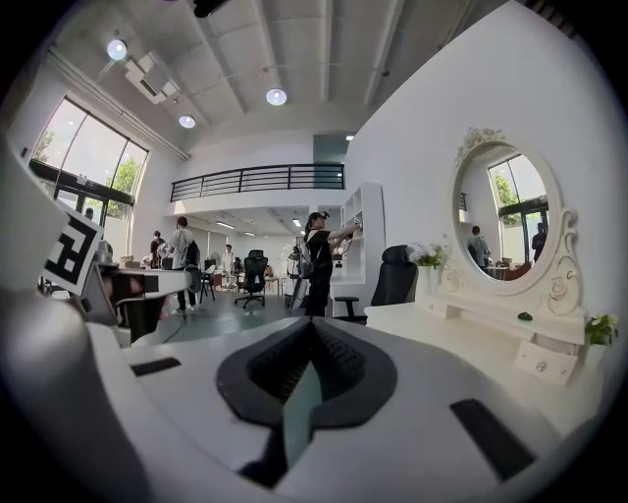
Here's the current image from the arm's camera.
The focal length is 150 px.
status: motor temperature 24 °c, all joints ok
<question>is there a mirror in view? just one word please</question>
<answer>yes</answer>
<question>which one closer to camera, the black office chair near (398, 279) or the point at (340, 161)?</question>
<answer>black office chair near (398, 279)</answer>
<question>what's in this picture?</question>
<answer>it's a fisheye view from a gripper in a bright, high-ceilinged room with a white vanity, office chairs and several people.</answer>
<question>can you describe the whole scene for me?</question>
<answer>a wide fisheye shot shows a tall, open room with big windows, ceiling lights and a balcony with a dark railing. a white vanity with an ornate oval mirror and some plants is on the right, while people stand around among chairs and tables further back. the gripper's dark jaws are at the bottom of the view.</answer>
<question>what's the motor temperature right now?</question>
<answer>it's 24 °c</answer>
